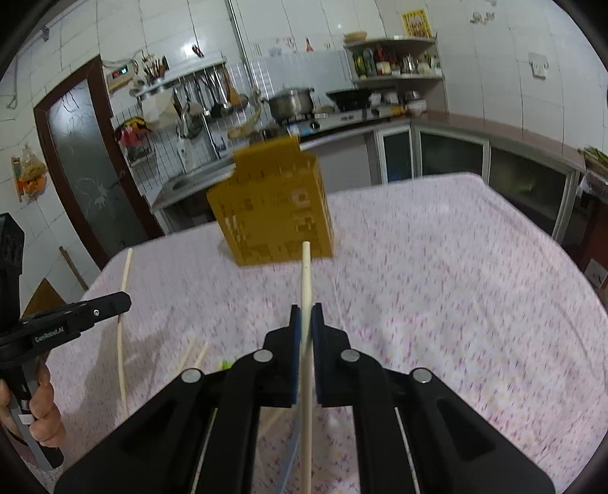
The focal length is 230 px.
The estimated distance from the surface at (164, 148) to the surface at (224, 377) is 1572 millimetres.
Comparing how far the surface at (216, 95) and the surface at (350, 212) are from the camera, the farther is the surface at (216, 95).
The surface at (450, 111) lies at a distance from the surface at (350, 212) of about 1739 millimetres.
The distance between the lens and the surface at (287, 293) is 292 millimetres.
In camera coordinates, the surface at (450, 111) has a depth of 1337 millimetres.
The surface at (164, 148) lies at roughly 1194 millimetres from the camera.
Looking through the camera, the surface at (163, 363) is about 231 millimetres away.
